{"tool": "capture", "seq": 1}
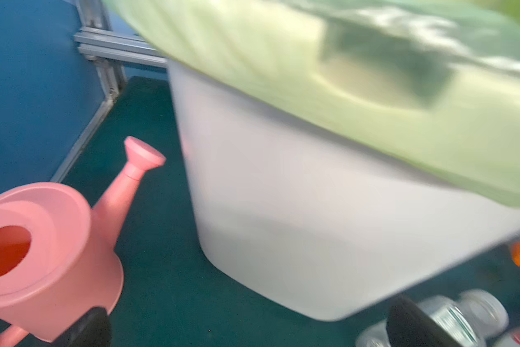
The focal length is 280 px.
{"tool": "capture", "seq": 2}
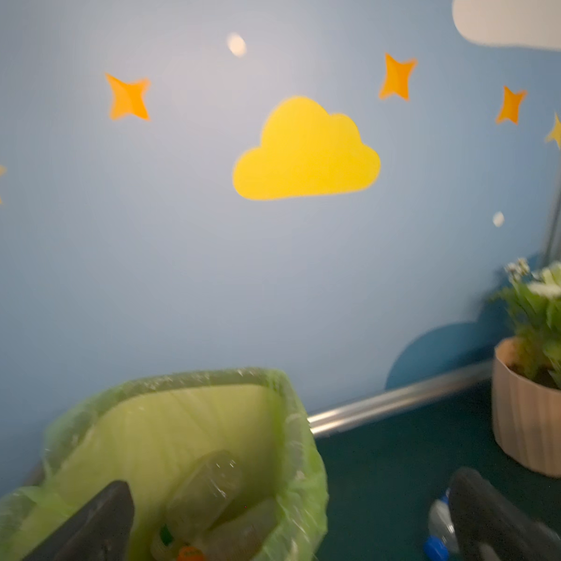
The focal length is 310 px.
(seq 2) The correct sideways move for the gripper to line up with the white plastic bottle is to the left.
